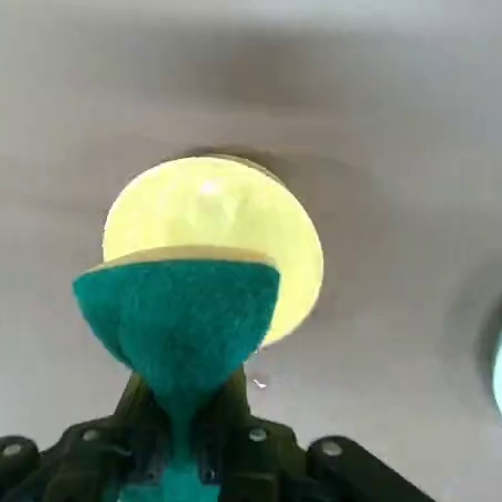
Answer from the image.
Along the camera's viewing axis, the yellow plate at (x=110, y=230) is 233 millimeters out.
